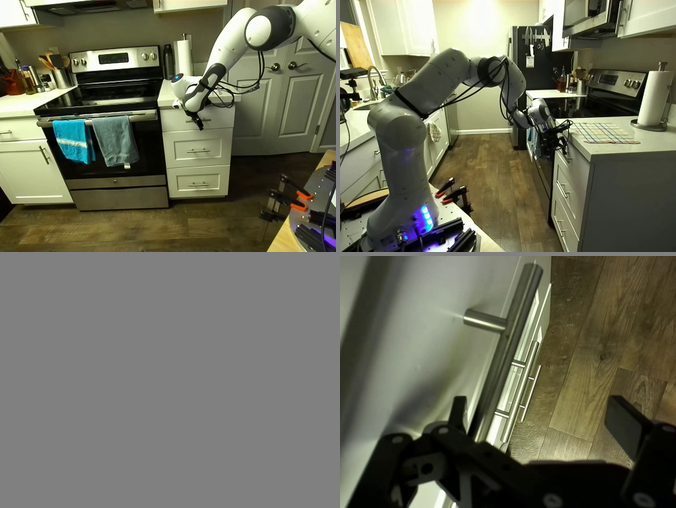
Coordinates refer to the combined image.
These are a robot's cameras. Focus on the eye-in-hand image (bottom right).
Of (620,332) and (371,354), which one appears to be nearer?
(371,354)

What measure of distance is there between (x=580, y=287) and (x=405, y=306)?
916 millimetres

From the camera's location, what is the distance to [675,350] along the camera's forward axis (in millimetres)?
845

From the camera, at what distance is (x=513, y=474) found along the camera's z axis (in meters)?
0.082

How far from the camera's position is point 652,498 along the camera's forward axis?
7.2 cm

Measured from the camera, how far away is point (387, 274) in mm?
77

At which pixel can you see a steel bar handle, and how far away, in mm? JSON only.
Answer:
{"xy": [506, 333], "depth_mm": 142}

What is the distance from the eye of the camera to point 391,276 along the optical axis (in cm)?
8.0

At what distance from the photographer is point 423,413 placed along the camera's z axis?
137mm

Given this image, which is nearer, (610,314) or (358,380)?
(358,380)

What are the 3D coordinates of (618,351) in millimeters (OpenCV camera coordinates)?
(363, -101, 875)

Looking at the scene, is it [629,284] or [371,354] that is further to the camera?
[629,284]

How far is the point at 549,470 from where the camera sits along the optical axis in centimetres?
9.3

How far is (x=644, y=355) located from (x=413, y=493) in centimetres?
90.2

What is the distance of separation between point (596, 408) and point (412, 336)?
854mm

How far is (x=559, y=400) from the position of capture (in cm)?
90.5

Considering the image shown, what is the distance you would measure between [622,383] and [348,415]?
0.895m

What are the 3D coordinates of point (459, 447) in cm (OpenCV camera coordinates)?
(-1.9, 2.6, 9.9)
